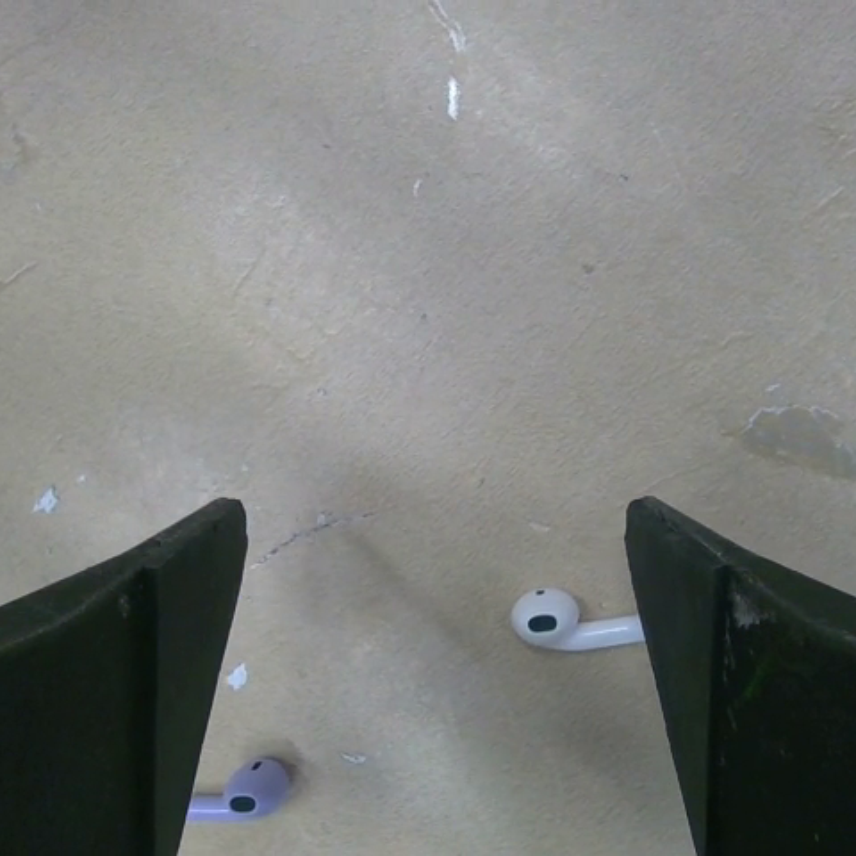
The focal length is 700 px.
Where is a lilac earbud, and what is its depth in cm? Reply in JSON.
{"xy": [246, 785], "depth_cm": 17.1}
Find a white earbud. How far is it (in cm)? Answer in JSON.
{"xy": [550, 617], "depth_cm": 16.9}
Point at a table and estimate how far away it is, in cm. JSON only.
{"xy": [393, 268], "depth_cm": 17.4}
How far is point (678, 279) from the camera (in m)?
0.164
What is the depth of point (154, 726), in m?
0.102
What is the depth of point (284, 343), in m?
0.179
